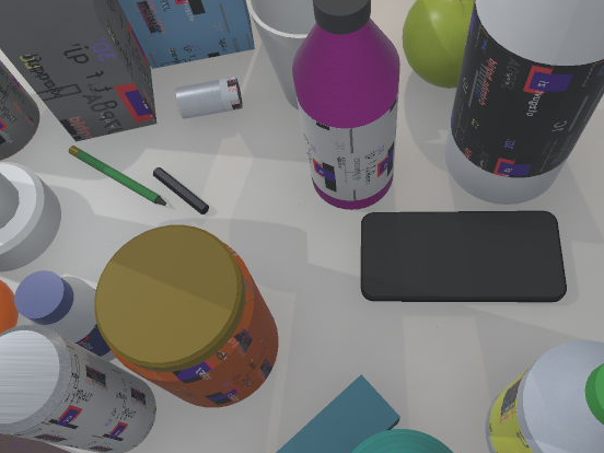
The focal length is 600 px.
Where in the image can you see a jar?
[187, 316]

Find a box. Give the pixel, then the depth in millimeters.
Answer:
[49,15], 396 millimeters

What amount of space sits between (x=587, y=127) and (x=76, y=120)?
40.5cm

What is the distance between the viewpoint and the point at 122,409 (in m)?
0.35

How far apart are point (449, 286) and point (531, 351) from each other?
2.72 inches

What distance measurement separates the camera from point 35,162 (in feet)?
1.67

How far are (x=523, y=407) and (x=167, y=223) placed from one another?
0.970ft

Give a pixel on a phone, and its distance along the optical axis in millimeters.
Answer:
(462, 257), 425 millimeters

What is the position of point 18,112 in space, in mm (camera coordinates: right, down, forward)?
(-229, -92, 493)

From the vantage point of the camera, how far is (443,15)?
438 millimetres

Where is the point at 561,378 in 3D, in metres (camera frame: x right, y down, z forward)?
(0.120, 0.070, 0.272)

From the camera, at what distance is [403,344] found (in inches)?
16.18

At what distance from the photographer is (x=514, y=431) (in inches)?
12.05

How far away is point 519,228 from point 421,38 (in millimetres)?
157

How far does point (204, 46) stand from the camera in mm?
524

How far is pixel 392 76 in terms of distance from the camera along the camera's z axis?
34.7 cm

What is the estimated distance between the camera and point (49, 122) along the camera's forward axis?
0.53 meters
